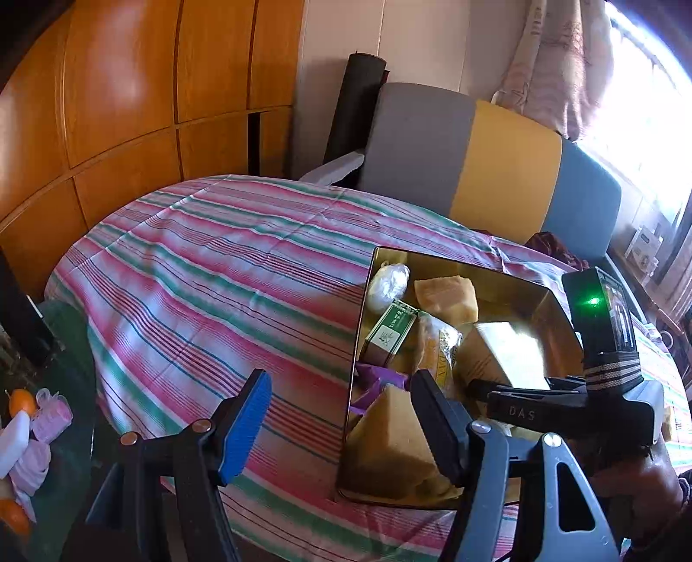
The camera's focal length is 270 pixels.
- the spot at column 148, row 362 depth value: 222 mm.
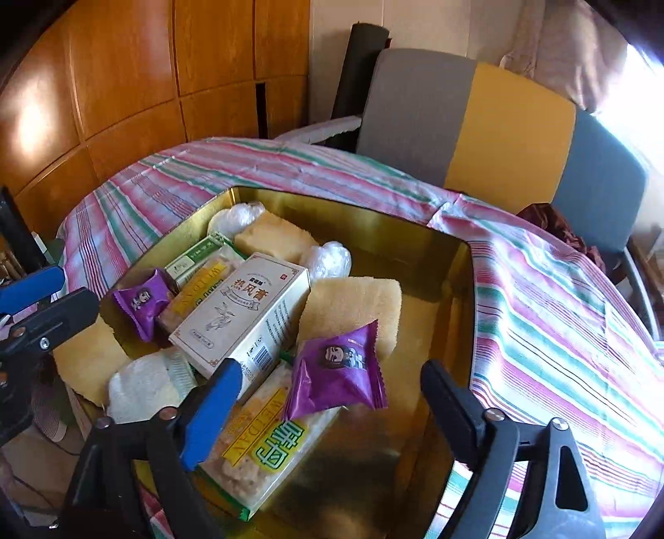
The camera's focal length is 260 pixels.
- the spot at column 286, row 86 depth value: 963 mm.
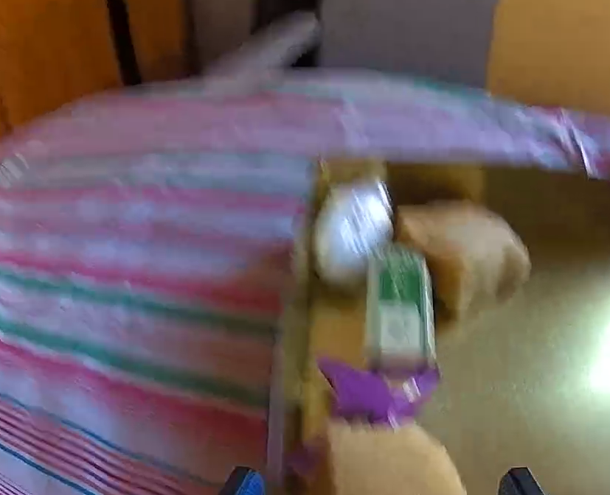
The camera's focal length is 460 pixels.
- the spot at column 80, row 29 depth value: 883 mm.
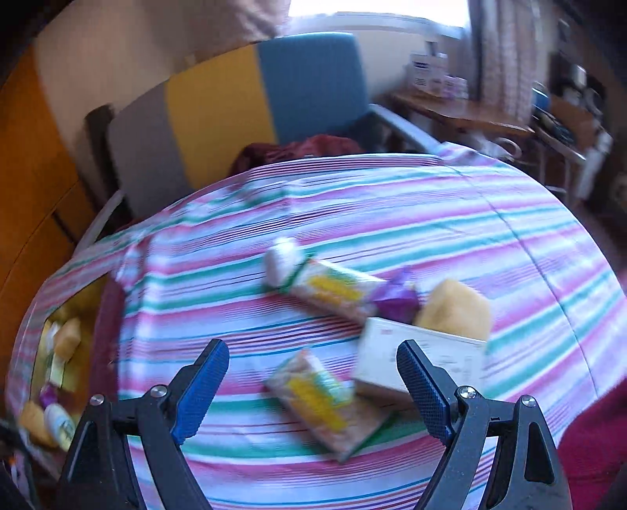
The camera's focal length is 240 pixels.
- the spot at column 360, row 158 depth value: 437 mm.
